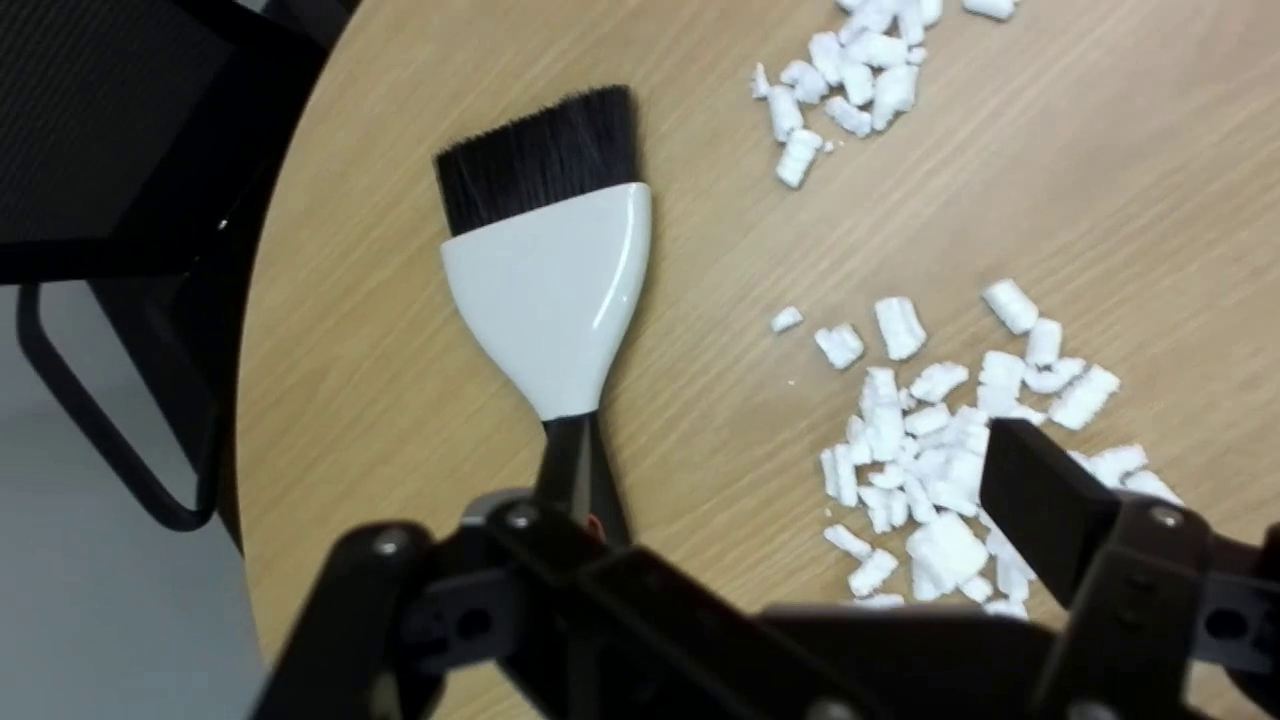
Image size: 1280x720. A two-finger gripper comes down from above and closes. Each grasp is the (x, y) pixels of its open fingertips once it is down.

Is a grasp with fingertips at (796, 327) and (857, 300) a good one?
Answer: No

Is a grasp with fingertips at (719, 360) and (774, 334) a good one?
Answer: No

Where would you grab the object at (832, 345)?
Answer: [[811, 364], [874, 320]]

